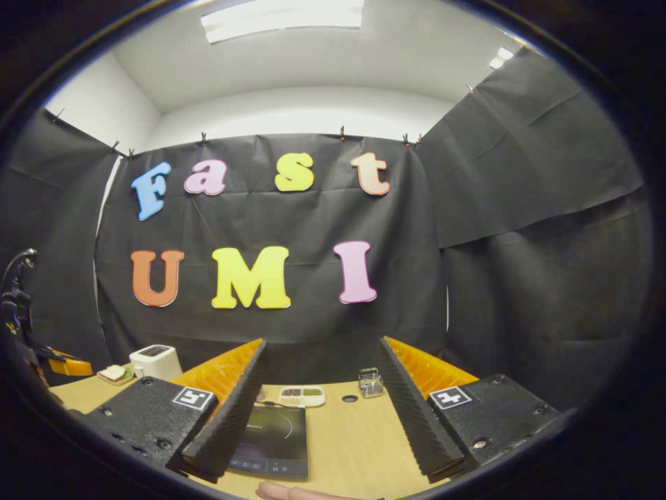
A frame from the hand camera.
Judging from the image, how far is the point at (427, 160) from the point at (322, 157) in inches?
24.1 inches
What's the distance from my viewpoint to the point at (311, 321) in inches?
36.3 inches
Could you estimate how far the point at (216, 216) is from the camera in inches?
38.2 inches
How much distance separates the camera from the point at (160, 292) in inches?
32.0 inches
What is the depth value of the point at (314, 186) in inches?
43.1 inches
